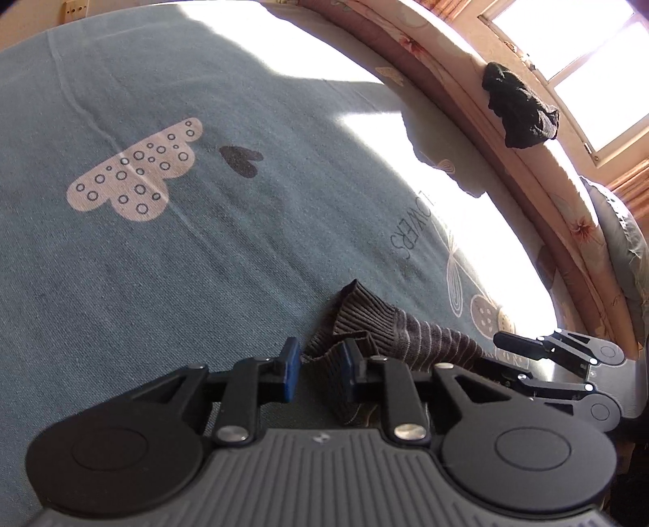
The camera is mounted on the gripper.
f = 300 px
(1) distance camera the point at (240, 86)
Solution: 28.0 cm.
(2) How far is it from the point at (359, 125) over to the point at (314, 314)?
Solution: 27.1 cm or so.
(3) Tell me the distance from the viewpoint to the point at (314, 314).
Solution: I'd say 22.1 cm.
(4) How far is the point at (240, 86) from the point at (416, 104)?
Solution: I'd say 41.3 cm.
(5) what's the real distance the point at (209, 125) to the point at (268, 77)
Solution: The distance is about 13.6 cm.
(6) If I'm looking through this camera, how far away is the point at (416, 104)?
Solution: Its depth is about 53.9 cm.
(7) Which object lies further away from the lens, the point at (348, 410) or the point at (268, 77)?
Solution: It's the point at (268, 77).
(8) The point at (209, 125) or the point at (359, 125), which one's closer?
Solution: The point at (209, 125), I think.
